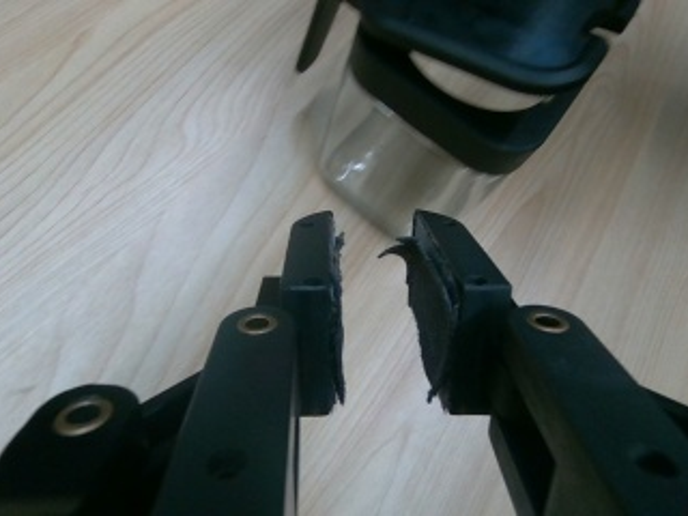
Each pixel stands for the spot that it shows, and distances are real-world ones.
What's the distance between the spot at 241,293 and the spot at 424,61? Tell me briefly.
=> Around 11.3 centimetres.
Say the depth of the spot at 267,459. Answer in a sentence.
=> It's roughly 5.1 centimetres from the lens.
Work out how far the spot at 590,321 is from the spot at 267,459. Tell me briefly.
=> Looks like 21.5 centimetres.
